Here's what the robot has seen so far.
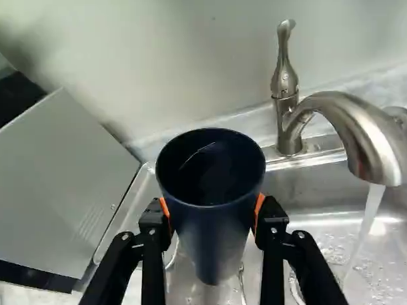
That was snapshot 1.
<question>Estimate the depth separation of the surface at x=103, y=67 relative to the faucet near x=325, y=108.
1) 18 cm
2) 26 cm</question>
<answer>2</answer>
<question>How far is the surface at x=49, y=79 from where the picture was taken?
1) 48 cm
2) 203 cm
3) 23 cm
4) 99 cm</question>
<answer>1</answer>
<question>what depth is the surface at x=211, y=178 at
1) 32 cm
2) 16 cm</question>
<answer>2</answer>
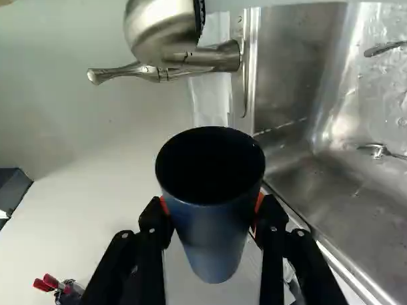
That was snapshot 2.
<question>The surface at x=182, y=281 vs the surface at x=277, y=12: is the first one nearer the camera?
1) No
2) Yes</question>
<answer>1</answer>
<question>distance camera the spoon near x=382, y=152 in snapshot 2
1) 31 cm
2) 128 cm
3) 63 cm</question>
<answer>1</answer>
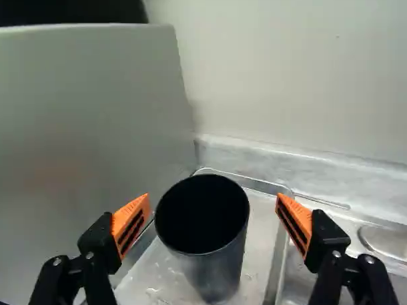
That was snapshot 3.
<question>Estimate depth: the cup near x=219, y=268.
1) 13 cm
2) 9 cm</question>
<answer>1</answer>
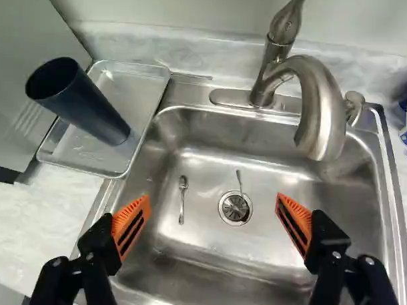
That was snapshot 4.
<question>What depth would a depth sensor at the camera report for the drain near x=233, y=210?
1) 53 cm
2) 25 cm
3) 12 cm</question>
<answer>1</answer>
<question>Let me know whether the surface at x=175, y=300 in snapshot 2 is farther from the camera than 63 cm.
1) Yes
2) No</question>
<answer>2</answer>
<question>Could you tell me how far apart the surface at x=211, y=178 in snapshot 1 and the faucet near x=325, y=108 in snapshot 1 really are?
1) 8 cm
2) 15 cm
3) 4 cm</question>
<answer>2</answer>
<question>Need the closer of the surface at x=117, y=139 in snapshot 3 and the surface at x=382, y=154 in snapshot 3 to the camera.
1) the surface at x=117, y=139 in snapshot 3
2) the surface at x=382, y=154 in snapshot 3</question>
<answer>1</answer>
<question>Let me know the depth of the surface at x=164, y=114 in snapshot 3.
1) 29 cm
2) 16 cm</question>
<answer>1</answer>
